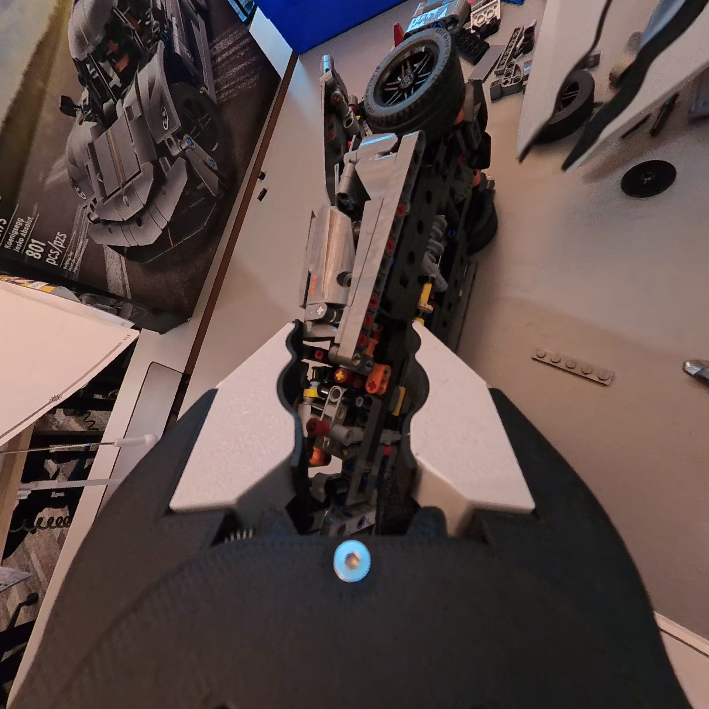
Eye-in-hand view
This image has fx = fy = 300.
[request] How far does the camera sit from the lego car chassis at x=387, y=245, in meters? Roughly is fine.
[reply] The lego car chassis at x=387, y=245 sits 0.12 m from the camera.
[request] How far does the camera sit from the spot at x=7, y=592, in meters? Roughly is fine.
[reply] The spot at x=7, y=592 sits 2.24 m from the camera.
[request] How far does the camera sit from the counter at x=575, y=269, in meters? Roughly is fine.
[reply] The counter at x=575, y=269 sits 0.19 m from the camera.
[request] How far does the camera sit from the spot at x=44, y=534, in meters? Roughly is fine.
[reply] The spot at x=44, y=534 sits 2.23 m from the camera.
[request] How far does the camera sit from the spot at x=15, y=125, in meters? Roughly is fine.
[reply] The spot at x=15, y=125 sits 0.25 m from the camera.
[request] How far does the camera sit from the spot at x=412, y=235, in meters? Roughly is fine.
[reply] The spot at x=412, y=235 sits 0.14 m from the camera.
